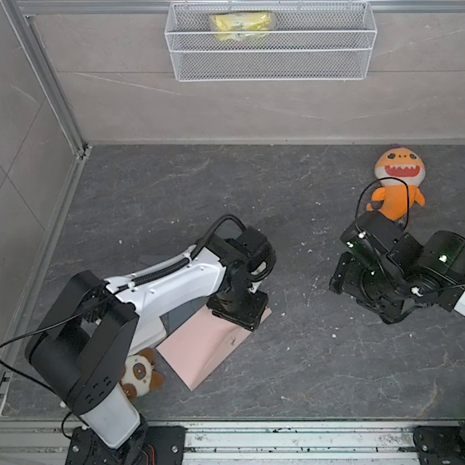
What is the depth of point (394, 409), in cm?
79.8
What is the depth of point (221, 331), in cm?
87.8
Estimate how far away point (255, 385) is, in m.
0.824
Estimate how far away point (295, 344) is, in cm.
87.5
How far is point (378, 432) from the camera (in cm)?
78.3
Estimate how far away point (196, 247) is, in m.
0.618
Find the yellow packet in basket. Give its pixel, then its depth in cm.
(243, 27), 85.3 cm
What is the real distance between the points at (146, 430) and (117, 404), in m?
0.145
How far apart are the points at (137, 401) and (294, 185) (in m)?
0.613
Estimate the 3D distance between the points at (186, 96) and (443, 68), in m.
0.664
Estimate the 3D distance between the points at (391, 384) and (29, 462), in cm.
66.3
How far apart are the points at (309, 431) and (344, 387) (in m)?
0.101
